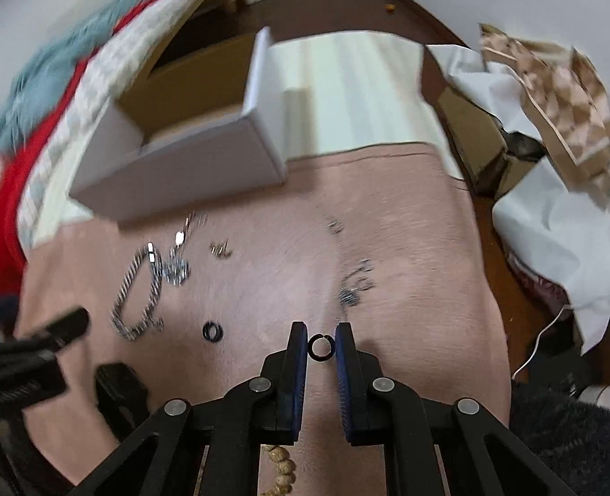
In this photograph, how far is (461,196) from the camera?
0.588 feet

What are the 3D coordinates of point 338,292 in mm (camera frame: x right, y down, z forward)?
(19, 26, 157)

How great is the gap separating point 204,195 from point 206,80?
0.417ft

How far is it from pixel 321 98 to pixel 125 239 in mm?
216

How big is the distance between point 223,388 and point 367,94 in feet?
0.83

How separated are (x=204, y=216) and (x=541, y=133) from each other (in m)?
0.64

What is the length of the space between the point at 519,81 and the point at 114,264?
849 millimetres

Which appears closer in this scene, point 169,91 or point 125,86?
point 169,91

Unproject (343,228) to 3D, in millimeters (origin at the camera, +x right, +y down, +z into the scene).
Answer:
(24, -12, 171)

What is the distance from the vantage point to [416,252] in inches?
6.09

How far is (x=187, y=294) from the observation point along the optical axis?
17.9 cm

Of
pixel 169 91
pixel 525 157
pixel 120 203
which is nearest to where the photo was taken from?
pixel 120 203

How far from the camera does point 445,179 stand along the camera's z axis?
173 millimetres

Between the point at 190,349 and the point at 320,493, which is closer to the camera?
the point at 320,493

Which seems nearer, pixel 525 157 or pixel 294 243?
pixel 294 243

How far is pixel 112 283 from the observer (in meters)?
0.20

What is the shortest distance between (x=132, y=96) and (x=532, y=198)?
691 mm

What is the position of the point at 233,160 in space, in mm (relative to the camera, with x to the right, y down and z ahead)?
(-50, -60, 180)

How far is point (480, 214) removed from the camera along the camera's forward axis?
58.6 cm

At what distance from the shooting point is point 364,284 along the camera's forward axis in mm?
155

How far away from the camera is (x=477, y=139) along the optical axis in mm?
504

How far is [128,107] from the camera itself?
23.4 centimetres

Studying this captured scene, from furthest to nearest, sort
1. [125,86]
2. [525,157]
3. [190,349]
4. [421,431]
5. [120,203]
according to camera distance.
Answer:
[125,86] → [525,157] → [120,203] → [190,349] → [421,431]
